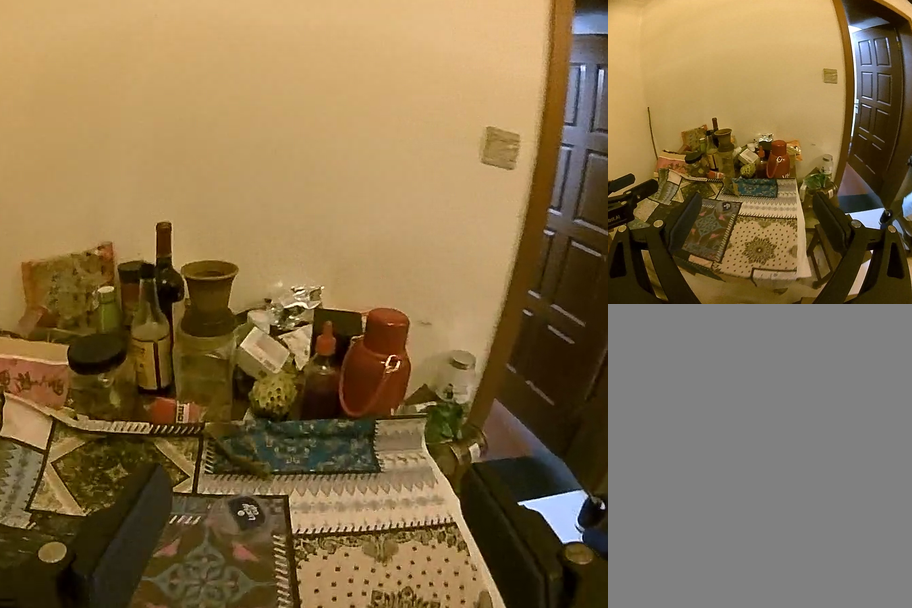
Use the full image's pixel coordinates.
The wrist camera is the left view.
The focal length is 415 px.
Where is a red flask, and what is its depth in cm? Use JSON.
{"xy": [379, 362], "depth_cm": 58.1}
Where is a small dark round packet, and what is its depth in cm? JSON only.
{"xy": [248, 514], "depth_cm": 49.0}
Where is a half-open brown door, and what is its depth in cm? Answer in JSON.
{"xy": [586, 247], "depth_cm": 141.7}
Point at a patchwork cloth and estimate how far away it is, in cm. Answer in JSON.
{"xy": [383, 604], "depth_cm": 39.0}
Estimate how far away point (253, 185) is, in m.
0.740
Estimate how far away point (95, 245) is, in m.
0.740
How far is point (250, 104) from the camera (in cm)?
65.9
